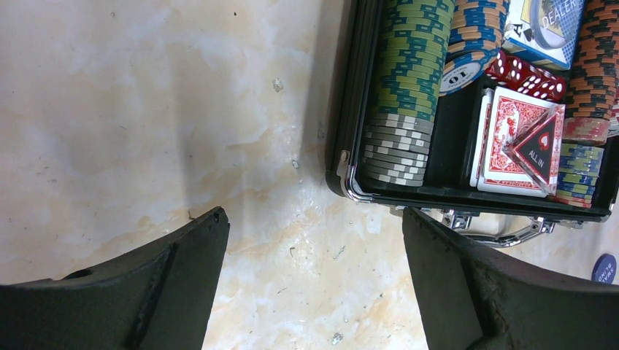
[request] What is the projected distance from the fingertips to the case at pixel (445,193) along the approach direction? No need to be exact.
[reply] approx. 4 cm
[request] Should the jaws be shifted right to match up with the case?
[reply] yes
